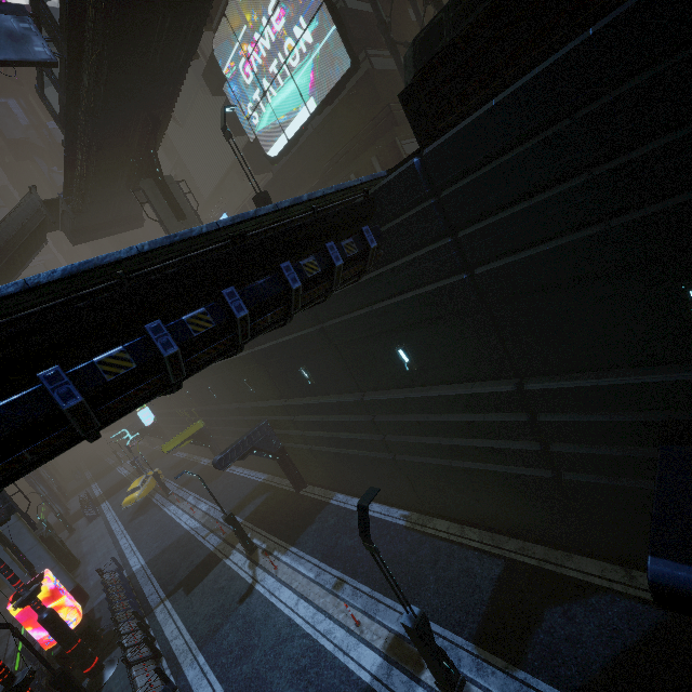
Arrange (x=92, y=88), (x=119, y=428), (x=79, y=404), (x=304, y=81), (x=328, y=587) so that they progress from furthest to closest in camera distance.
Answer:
(x=119, y=428)
(x=304, y=81)
(x=92, y=88)
(x=328, y=587)
(x=79, y=404)

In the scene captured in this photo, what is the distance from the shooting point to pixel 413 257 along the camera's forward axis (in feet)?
28.8

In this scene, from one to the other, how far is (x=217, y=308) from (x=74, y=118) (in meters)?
20.8

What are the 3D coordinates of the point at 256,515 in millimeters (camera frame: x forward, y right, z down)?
(20969, -5406, 10255)

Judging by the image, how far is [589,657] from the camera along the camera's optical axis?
8109mm

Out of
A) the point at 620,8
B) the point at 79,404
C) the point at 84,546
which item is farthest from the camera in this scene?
the point at 84,546

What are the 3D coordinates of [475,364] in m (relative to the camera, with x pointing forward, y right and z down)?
(9.45, 3.53, 0.52)

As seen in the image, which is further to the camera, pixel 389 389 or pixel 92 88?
pixel 92 88

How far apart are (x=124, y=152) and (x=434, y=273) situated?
2340 cm

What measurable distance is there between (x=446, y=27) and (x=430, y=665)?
14236mm

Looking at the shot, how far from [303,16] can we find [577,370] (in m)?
21.8

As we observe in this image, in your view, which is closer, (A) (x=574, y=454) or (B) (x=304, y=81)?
(A) (x=574, y=454)

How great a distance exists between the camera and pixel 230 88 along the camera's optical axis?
23344 mm

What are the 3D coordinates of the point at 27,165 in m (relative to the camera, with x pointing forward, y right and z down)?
(76.06, -70.00, -39.58)

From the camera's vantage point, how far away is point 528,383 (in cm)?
864

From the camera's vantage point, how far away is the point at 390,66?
65.1ft

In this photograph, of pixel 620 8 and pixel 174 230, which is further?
pixel 174 230

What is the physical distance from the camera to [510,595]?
1014 centimetres

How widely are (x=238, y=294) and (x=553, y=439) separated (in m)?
8.33

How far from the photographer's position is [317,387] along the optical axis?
15.3 m

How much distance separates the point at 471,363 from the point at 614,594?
6.93 m

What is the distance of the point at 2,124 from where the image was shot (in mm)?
55750

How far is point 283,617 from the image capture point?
13.3 metres
